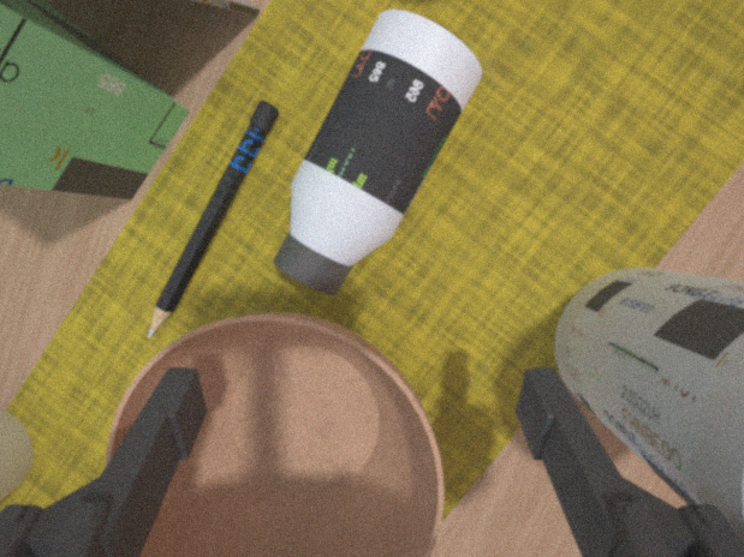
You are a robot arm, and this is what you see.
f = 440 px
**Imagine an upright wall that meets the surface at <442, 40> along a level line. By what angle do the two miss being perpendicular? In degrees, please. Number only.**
15

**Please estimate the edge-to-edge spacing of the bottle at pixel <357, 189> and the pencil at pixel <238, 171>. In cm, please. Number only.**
2.8

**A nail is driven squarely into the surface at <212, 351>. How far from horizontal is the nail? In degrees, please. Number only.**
25

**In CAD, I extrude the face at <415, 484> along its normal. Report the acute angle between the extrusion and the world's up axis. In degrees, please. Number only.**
68

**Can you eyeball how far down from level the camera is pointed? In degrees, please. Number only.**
83

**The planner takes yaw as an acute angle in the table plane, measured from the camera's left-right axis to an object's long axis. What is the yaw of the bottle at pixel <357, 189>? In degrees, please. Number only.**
61

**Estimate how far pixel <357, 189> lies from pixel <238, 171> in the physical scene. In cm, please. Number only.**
6.8

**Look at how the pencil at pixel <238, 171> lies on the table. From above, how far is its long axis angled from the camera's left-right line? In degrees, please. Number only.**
60

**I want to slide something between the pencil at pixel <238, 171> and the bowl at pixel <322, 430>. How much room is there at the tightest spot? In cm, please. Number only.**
3.6

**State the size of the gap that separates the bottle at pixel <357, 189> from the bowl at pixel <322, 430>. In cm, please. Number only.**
1.0

